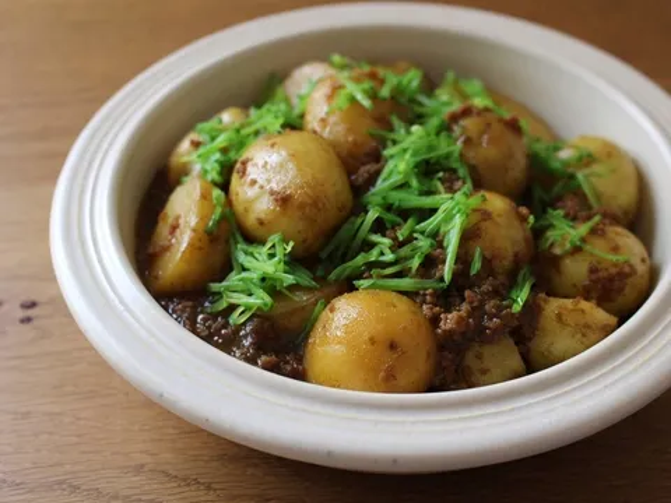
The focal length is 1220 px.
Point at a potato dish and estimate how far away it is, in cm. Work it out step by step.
Location: (393, 231)
Edges: (141, 218), (645, 248)
Size in pixels = √((645 − 141)² + (248 − 218)²) = 505 px
Physical size ≈ 16.7 cm
Distance = focal length × physical size ÷ size in pixels = 1220 × 16.7 ÷ 505 = 40.3 cm
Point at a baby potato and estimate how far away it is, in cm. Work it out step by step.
Location: (372, 344)
Edges: (306, 344), (435, 345)
Size in pixels = √((435 − 306)² + (345 − 344)²) = 129 px
Physical size ≈ 3.9 cm
Distance = focal length × physical size ÷ size in pixels = 1220 × 3.9 ÷ 129 = 36.9 cm
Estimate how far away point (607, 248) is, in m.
0.415
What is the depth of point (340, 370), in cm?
37.0
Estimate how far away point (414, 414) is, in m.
0.350
